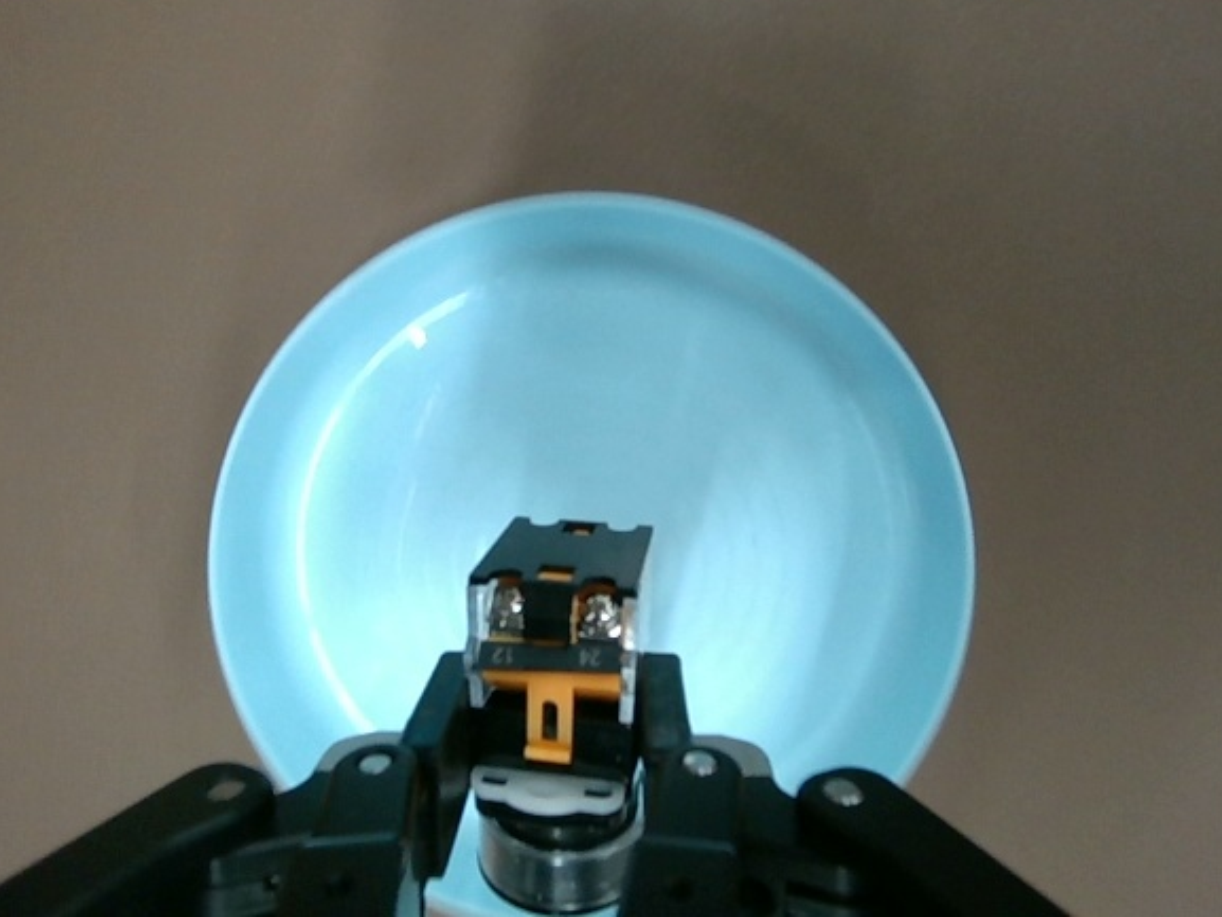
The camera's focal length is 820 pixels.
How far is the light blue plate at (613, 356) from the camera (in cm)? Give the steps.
Physical span: about 18.0 cm
Edge pixels: (219, 487), (965, 493)
Apparent span = sqrt((965 - 219)^2 + (493 - 487)^2) = 746 px
Depth = focal length * physical span / apparent span = 820 * 18.0 / 746 = 19.8 cm
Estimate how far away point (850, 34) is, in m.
0.206
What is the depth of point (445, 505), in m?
0.211
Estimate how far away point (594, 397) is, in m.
0.209
